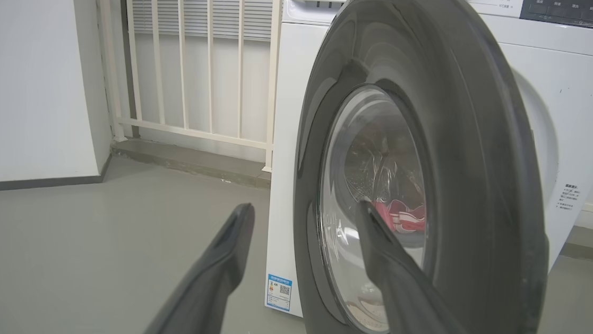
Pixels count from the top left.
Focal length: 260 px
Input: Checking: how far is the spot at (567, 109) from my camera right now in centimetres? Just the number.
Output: 38
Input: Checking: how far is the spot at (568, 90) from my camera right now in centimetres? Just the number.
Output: 38
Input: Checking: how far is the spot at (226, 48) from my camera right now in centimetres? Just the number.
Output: 150
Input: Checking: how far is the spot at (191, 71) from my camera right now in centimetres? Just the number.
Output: 160
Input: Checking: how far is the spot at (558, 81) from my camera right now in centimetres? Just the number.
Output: 38
